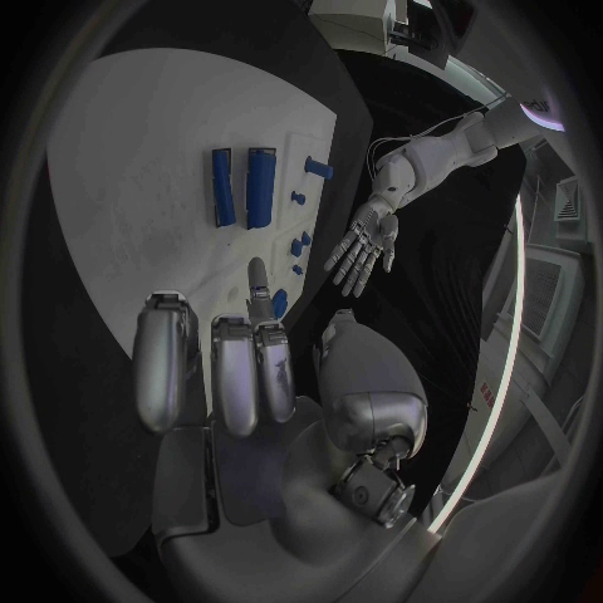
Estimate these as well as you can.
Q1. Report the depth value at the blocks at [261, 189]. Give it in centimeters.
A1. 15.4 cm.

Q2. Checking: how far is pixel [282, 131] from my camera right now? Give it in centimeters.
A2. 17.2 cm.

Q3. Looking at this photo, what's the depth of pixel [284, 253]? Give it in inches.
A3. 12.4 in.

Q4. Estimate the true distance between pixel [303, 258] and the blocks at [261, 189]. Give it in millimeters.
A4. 268 mm.

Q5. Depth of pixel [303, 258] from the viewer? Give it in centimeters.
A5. 41.7 cm.

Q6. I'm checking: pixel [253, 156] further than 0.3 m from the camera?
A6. Nope.

